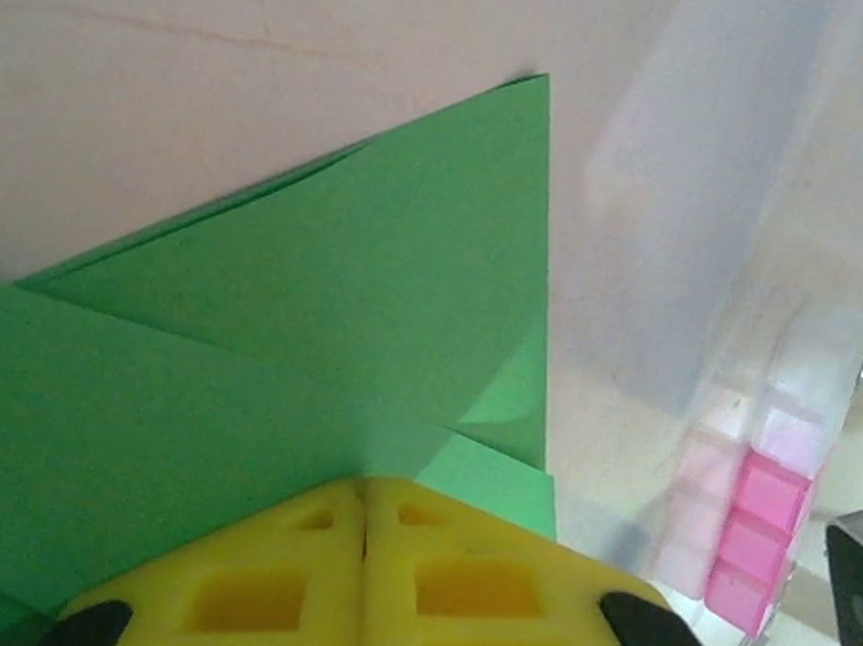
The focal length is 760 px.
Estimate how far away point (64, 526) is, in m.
0.06
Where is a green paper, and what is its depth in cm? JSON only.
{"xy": [37, 439], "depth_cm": 5.8}
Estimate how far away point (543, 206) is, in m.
0.11
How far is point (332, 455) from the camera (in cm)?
8.6
